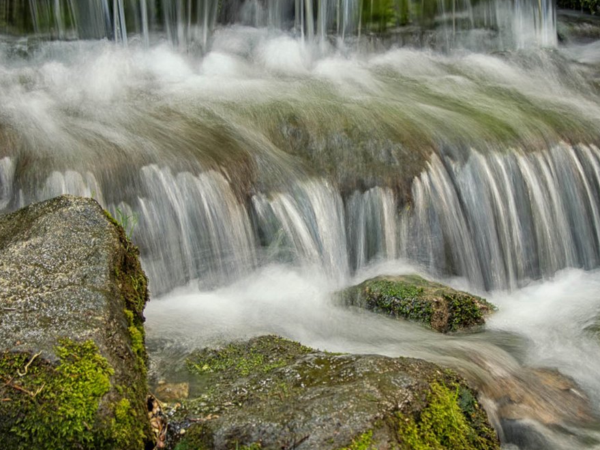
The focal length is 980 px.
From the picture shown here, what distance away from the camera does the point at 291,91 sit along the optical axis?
705 cm

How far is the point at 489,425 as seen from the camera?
12.9ft

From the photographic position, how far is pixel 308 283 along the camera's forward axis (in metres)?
5.55

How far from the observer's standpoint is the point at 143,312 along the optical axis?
15.3ft

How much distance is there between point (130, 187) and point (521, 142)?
8.27 ft

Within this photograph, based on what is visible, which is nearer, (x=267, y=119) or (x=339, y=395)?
(x=339, y=395)

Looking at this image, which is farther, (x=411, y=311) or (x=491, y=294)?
(x=491, y=294)

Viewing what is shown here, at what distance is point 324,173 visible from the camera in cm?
605

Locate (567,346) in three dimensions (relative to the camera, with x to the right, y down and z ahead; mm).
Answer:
(1345, 609, 4871)

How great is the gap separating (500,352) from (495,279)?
1251mm

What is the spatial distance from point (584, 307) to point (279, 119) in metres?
2.38

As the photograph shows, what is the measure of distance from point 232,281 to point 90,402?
2347 millimetres

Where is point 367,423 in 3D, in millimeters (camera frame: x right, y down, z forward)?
(233, 673, 3357)

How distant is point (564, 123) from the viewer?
6.62 meters

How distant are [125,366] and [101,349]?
105 millimetres

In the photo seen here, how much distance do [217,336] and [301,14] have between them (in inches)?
158

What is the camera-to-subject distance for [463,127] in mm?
6480

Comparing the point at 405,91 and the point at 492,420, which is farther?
the point at 405,91

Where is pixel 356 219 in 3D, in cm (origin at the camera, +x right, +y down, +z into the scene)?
(34, -3, 588)

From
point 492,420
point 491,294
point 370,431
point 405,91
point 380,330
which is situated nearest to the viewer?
point 370,431

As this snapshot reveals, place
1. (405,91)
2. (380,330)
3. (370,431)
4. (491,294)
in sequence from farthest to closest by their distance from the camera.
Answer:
(405,91) > (491,294) > (380,330) > (370,431)

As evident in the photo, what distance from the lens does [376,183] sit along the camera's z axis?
597 cm

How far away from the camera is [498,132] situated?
6.44 meters
